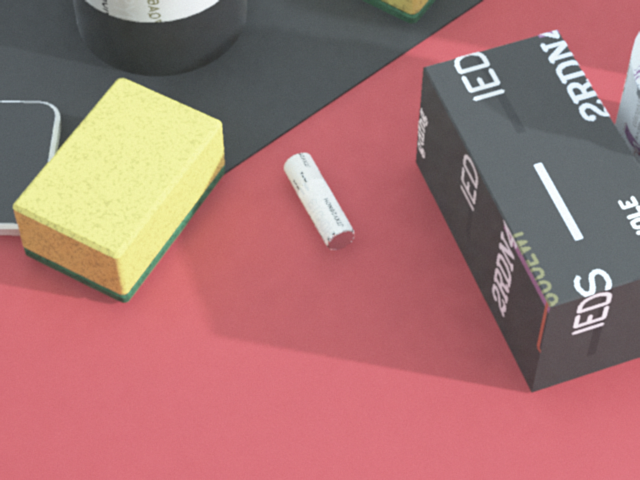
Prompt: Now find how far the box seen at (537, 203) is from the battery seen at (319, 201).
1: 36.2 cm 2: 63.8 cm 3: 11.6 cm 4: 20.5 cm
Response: 3

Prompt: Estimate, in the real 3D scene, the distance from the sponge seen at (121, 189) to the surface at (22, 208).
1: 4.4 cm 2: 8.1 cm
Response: 1

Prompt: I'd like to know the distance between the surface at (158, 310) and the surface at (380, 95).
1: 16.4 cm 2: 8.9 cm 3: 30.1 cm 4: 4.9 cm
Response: 1

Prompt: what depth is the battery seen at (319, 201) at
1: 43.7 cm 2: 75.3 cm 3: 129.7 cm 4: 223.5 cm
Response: 2

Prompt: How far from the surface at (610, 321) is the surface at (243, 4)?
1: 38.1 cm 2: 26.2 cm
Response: 2

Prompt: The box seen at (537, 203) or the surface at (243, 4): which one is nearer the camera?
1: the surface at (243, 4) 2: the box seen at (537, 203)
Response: 2

